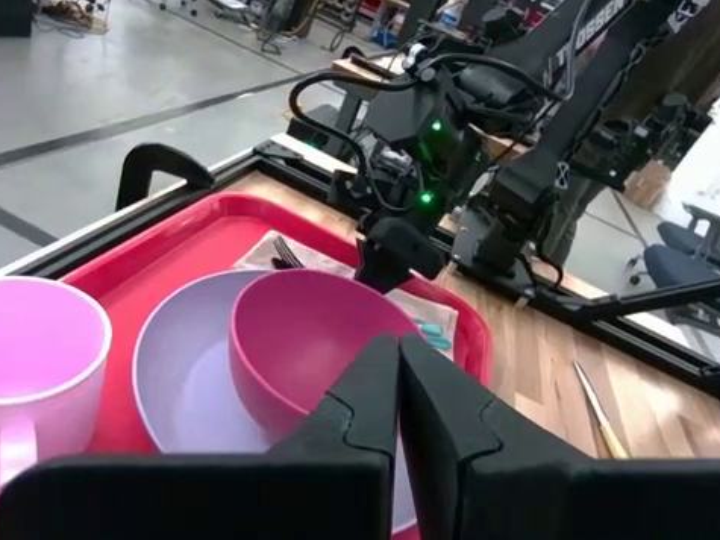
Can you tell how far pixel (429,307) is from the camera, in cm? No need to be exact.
56 cm

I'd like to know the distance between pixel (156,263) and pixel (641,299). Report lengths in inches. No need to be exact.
23 in

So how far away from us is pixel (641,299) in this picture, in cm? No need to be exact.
64 cm

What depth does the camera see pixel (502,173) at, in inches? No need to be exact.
25 in

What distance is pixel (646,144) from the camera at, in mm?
1562 mm

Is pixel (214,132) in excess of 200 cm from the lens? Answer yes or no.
yes

